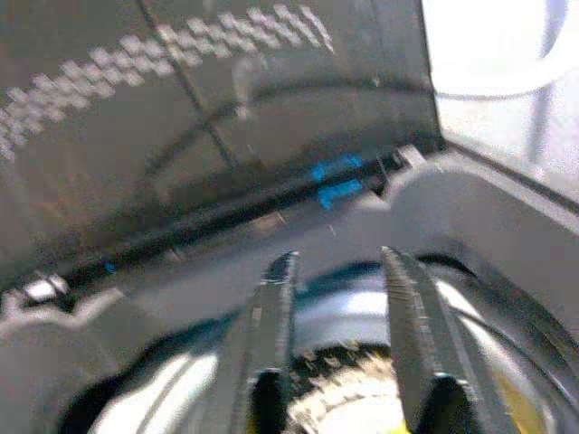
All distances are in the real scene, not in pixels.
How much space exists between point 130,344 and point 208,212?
14.5cm

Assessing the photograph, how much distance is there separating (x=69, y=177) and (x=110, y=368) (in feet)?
0.583

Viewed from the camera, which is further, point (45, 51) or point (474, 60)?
point (474, 60)

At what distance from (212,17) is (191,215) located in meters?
0.164

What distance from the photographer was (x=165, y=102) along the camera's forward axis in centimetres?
28.7

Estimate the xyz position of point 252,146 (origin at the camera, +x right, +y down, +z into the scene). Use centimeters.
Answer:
(-3.3, -6.0, 32.3)

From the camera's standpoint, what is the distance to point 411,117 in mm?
334

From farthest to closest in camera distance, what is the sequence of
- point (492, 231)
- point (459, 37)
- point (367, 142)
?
point (459, 37) > point (367, 142) > point (492, 231)

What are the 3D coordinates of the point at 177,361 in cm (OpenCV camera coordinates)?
(-12.1, 15.7, 39.2)

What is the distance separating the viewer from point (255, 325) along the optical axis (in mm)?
78

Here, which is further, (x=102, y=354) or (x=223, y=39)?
(x=102, y=354)

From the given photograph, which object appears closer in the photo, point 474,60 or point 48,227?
point 48,227

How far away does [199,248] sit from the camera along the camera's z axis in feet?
1.082

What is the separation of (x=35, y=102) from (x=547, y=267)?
384 mm

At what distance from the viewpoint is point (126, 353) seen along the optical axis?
0.341m

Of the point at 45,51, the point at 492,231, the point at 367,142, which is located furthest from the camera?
the point at 367,142

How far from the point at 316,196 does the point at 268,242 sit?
0.199ft

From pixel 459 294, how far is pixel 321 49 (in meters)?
0.263

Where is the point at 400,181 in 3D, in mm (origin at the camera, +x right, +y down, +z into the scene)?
(97, -30, 324)

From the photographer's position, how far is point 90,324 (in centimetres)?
31.2

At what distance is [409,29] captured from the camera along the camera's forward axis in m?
0.299

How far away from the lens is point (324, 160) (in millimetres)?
343

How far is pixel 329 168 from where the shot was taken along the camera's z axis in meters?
0.340
